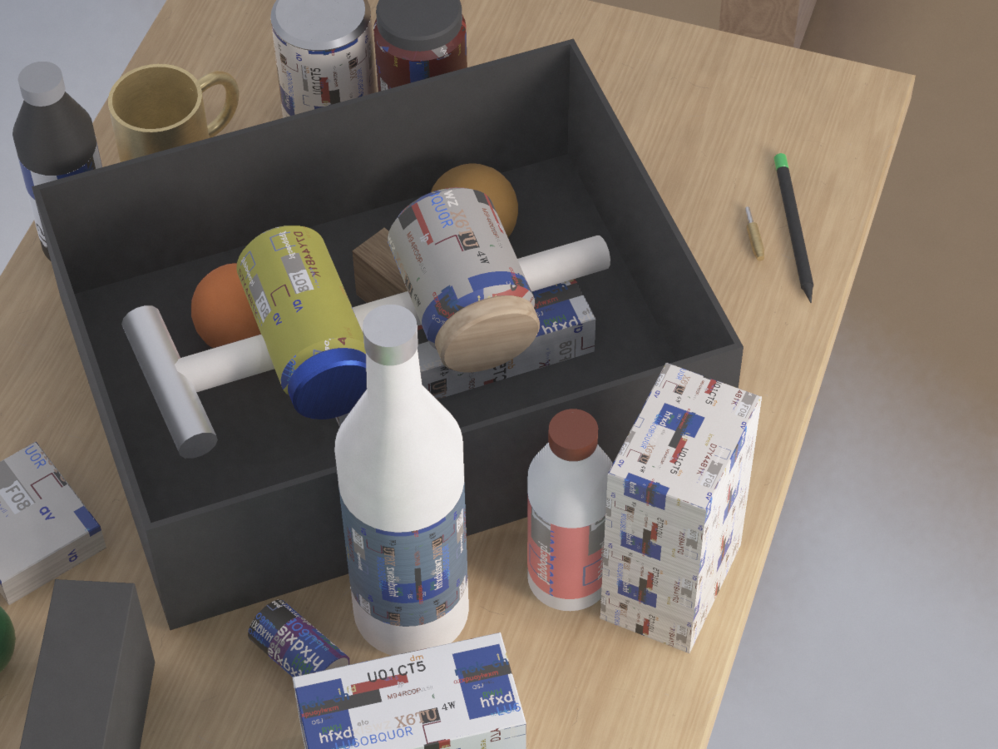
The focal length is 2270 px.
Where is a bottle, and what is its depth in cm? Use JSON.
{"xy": [567, 513], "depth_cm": 140.3}
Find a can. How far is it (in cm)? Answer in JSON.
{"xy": [323, 52], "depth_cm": 166.0}
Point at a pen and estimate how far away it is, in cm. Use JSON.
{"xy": [794, 225], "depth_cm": 168.0}
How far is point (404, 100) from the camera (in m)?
1.623
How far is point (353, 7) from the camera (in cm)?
167.8
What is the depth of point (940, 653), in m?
2.532
